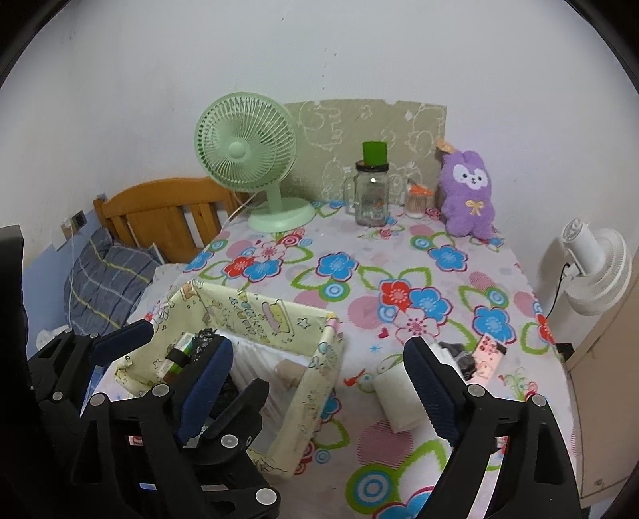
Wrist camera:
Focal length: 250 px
Query: How far back from the lens is the point at (443, 141), in centimetres? A rough figure will do. Reply in plain English.
Result: It's roughly 48 cm from the lens.
Query: How much more distant than the point at (239, 250) is the point at (117, 193), in centimetres? A rough figure will do. Reply in plain English.
Result: My estimate is 32 cm.
Query: I'd like the distance from the camera to the point at (218, 136). Answer in centimetres. A rough figure will do. Reply in plain English.
Result: The camera is 38 cm from the point at (218, 136).
Query: For this image, is the point at (352, 228) less than 20 cm away from the camera?
Result: no
Query: depth of the point at (415, 412)
Answer in centimetres. A rough figure will do. Reply in plain English.
Result: I'd say 20 cm.
